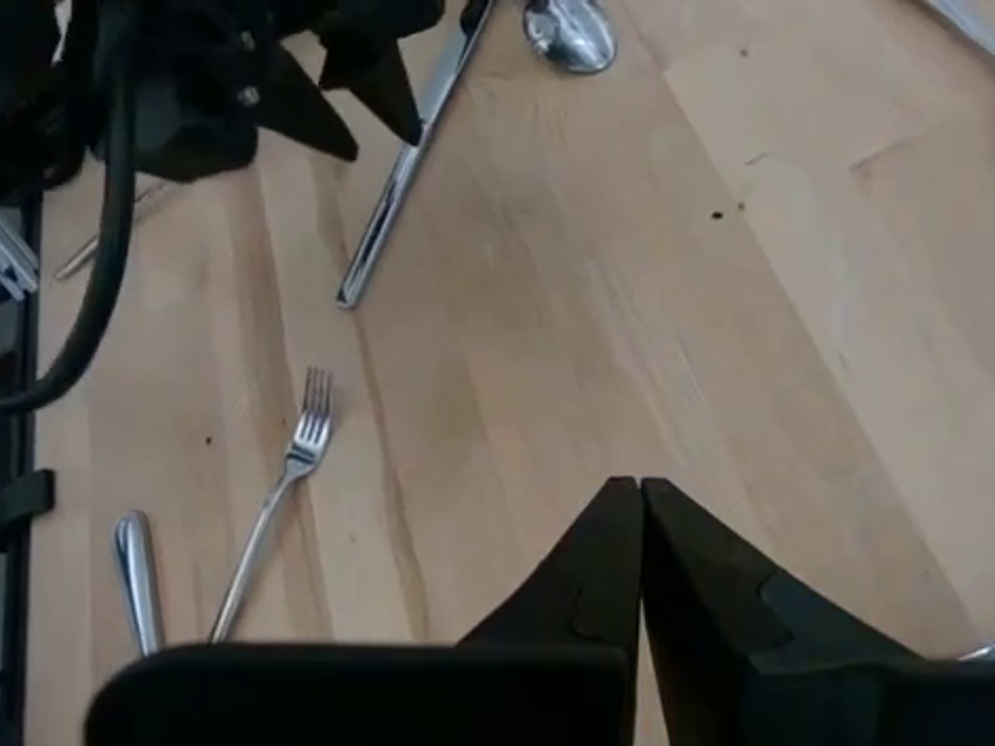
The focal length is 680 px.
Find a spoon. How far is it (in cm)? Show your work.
Position in the image: (568, 32)
Edge pixels: (528, 36), (614, 36)
Size in pixels = 614 - 528 = 86 px
True size ~ 4.6 cm
Depth = focal length * true size / size in pixels = 680 * 4.6 / 86 = 36.4 cm
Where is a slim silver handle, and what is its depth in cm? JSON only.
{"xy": [133, 527], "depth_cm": 35.3}
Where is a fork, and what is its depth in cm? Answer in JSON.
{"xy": [310, 435], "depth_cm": 33.4}
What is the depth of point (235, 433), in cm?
35.5
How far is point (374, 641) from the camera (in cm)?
28.8
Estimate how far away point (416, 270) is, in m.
0.348
